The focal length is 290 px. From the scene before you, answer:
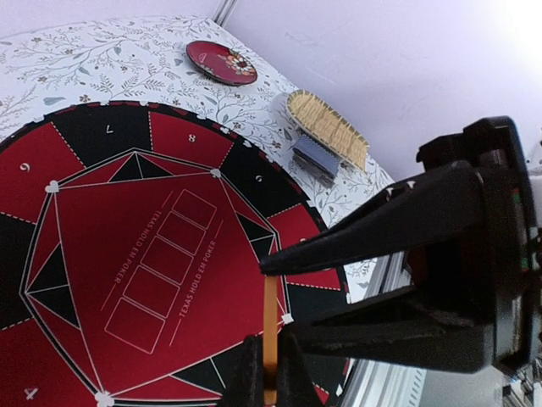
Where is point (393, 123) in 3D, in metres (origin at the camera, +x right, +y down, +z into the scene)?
(0.316, -0.194, 0.670)

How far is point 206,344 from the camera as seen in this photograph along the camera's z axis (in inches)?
9.48

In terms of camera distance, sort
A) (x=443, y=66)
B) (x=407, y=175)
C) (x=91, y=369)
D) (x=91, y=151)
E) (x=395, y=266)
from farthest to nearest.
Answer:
(x=407, y=175)
(x=443, y=66)
(x=395, y=266)
(x=91, y=151)
(x=91, y=369)

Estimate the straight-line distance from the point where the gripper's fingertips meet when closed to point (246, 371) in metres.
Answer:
0.027

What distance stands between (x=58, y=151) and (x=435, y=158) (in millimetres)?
346

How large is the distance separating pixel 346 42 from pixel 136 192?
2.008 ft

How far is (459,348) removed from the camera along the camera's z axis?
7.5cm

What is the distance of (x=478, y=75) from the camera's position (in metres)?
0.505

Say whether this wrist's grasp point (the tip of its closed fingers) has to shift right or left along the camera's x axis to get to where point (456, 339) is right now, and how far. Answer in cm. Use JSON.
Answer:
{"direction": "right", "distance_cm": 6.3}

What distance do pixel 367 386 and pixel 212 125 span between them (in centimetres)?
42.5

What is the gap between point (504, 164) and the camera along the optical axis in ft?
0.256

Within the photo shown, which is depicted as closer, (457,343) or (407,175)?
(457,343)

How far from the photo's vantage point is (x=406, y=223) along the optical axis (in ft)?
0.263

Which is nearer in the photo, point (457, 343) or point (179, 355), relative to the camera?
point (457, 343)

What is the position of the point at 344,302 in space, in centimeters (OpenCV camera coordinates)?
(10.0, 13.5, 35.7)

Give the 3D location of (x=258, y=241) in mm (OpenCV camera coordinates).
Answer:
(-12, 50, 345)

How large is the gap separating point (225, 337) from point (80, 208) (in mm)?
192

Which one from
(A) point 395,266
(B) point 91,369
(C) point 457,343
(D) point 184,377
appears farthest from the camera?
(A) point 395,266

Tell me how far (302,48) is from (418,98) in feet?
1.069

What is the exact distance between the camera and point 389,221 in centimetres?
8.2

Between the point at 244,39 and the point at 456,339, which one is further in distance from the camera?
the point at 244,39

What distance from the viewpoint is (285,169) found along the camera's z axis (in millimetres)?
457

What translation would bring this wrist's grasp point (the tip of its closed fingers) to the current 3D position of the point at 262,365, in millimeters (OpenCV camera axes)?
(-2, -5, -21)

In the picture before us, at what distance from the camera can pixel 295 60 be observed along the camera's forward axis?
0.716 meters

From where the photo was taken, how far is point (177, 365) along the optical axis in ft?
0.705

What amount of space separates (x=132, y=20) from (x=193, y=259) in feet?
1.777

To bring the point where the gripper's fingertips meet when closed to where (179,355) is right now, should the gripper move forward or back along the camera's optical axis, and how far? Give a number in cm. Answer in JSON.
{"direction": "forward", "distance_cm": 12.8}
